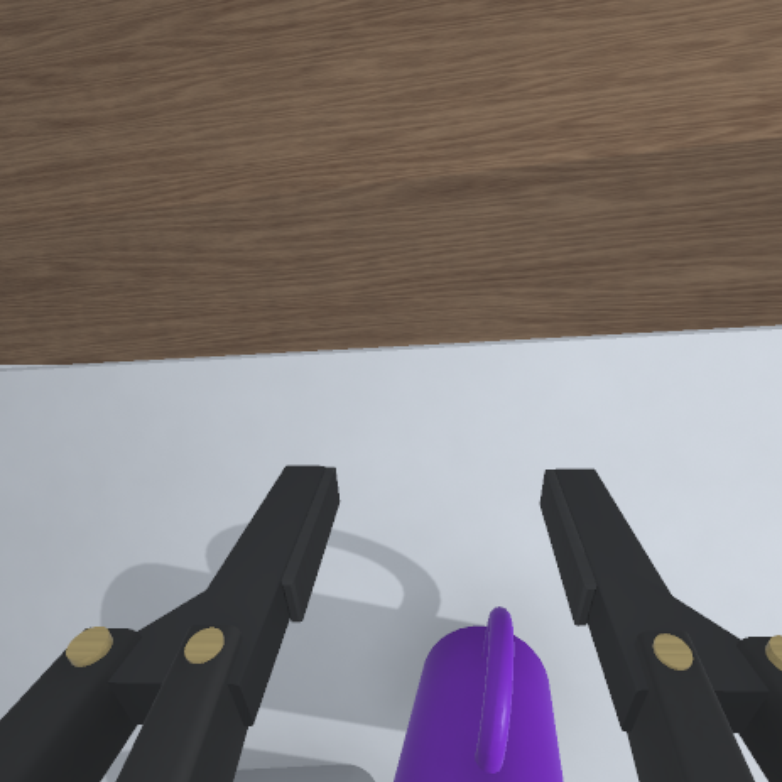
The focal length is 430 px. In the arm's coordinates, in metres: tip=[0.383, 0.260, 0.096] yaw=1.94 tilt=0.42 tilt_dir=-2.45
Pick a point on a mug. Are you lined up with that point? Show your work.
Mug: at (453, 720)
Spot straight below the gripper: (475, 415)
Error right in the picture: about -0.002 m
Error up in the picture: about -0.117 m
Picture right, in the arm's axes = (cos(yaw), sin(yaw)) = (cos(1.94), sin(1.94)) = (-0.361, 0.933)
Picture up, in the arm's axes = (-sin(yaw), cos(yaw)) = (-0.933, -0.361)
Move = error right * picture right + error up * picture up = -0.002 * (-0.361, 0.933) + (-0.117) * (-0.933, -0.361) = (0.110, 0.040) m
Target = tip + move = (0.383, 0.260) + (0.110, 0.040) = (0.493, 0.300) m
Distance to move = sqrt(0.110^2 + 0.040^2) = 0.117 m
Lined up (within 0.02 m)? 0.117 >= 0.02, so no
